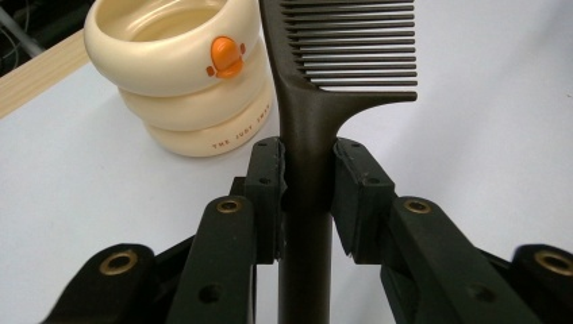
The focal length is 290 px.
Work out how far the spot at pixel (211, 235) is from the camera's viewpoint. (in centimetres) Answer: ~6.2 cm
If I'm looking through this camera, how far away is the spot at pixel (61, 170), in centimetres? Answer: ~22.9 cm
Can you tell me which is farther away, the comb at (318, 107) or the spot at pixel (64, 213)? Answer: the spot at pixel (64, 213)
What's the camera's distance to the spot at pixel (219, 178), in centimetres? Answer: ~21.2 cm
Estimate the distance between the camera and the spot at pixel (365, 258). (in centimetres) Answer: ~8.1 cm
